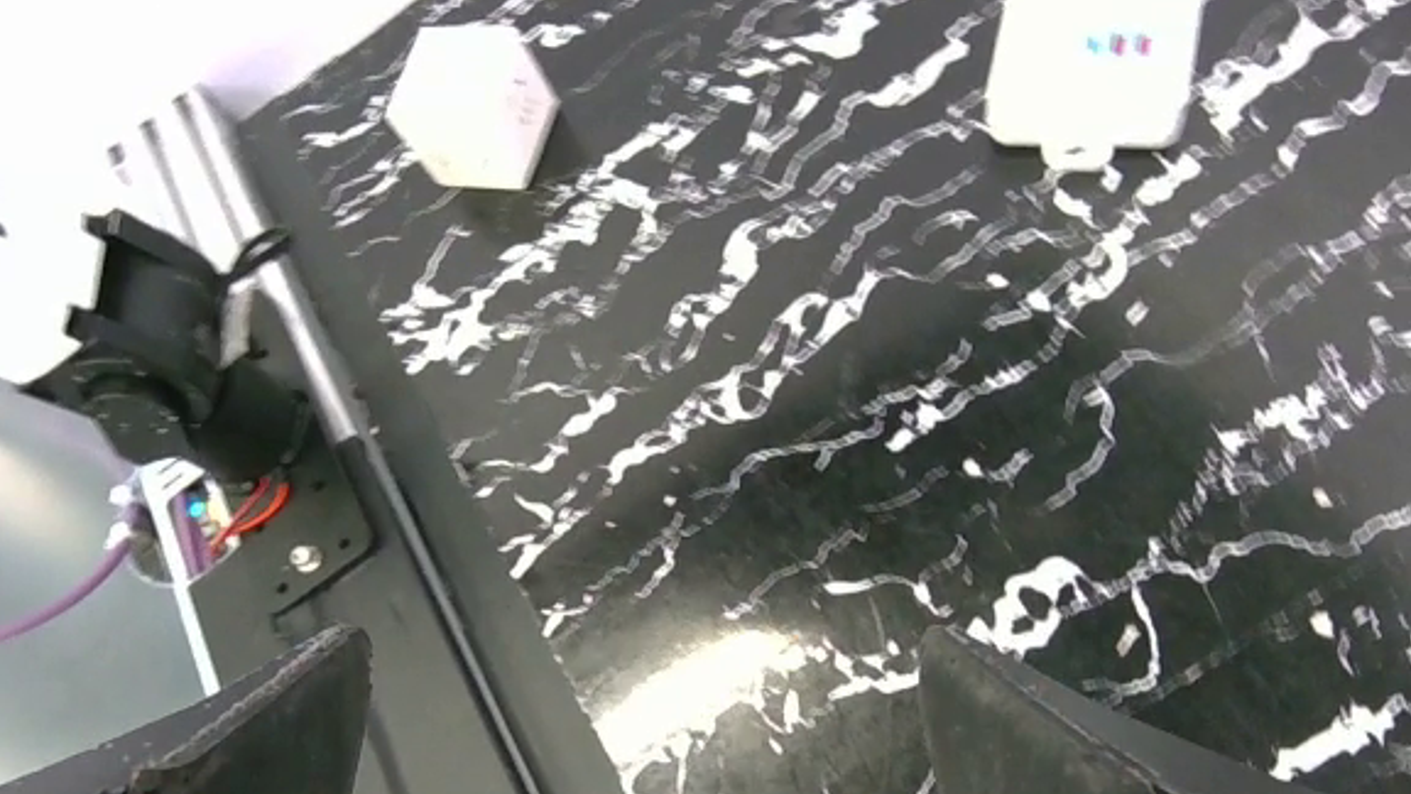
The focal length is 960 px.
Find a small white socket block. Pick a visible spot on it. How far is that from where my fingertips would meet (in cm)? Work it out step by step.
Where the fingertips would meet: at (640, 652), depth: about 14.9 cm
Small white socket block: at (476, 106), depth: about 48.3 cm
Ahead = object depth - fingertip depth = 48.3 - 14.9 = 33.4 cm
Right of the fingertips: about -8.7 cm
Down from the fingertips: about -23.2 cm
Total distance = sqrt(ahead^2 + right^2 + down^2) = sqrt(33.4^2 + (-8.7)^2 + (-23.2)^2) = 41.6 cm
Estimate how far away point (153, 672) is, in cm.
50.7
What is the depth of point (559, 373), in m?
0.486
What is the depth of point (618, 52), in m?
0.545
